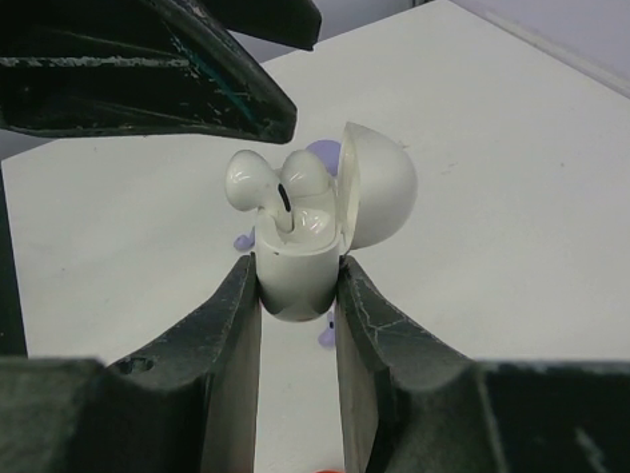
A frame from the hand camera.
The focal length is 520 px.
<question>The spot at x=533, y=213 or the spot at x=80, y=48, farther from camera?</question>
<answer>The spot at x=533, y=213.</answer>
<question>how far is it the spot at x=611, y=130 to the spot at x=533, y=213
Round it. Spell it out.</question>
<answer>Six inches.</answer>
<question>Work out how far the spot at x=299, y=6 is from the camera's viewpoint. Round it. Spell it out.</question>
<answer>Seven inches.</answer>
<question>Estimate the camera's range to the spot at x=152, y=303. Round it. Spell it out.</question>
<answer>Nineteen inches.</answer>
<question>whether the spot at x=611, y=130 is farther from the viewer than the spot at x=325, y=400</question>
<answer>Yes.</answer>
